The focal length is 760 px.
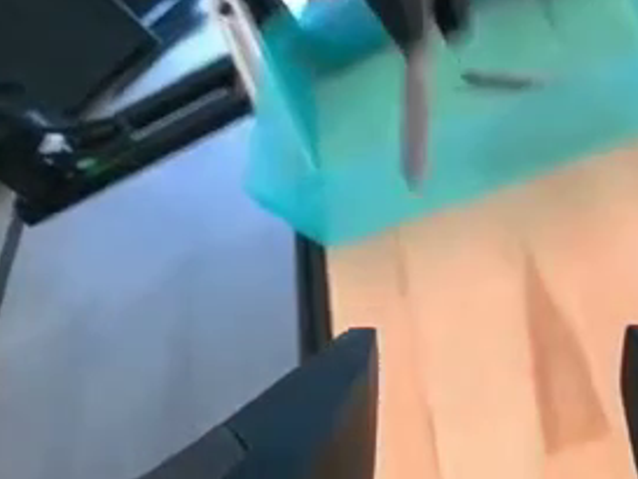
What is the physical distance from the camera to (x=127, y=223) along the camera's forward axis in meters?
2.202

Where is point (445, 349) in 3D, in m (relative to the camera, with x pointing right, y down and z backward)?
(0.066, 0.057, -0.390)

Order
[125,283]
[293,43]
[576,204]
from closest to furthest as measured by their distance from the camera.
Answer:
[576,204] → [293,43] → [125,283]

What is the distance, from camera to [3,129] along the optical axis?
63.0cm

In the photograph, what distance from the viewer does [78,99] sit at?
2848 mm

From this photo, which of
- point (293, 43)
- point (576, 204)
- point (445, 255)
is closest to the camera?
point (576, 204)

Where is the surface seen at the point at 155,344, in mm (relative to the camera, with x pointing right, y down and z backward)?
(-365, 241, -1825)

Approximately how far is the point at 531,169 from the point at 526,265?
63mm

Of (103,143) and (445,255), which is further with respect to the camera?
(103,143)

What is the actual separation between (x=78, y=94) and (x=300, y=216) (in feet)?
8.397

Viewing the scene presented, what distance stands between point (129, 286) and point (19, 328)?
0.367 meters

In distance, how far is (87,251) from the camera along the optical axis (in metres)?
2.226

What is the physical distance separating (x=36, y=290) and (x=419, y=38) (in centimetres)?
220.3

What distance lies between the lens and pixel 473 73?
500mm

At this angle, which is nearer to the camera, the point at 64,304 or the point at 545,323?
the point at 545,323

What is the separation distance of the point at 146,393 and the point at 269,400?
1728 millimetres

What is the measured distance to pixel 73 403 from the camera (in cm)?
185.4

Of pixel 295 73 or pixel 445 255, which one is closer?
pixel 445 255

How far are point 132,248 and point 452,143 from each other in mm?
1782

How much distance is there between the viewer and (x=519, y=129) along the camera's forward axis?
0.403 m

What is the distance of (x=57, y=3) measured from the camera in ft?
8.676

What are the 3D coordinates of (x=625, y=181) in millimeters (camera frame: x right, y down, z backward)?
(165, -31, -389)

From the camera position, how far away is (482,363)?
373mm
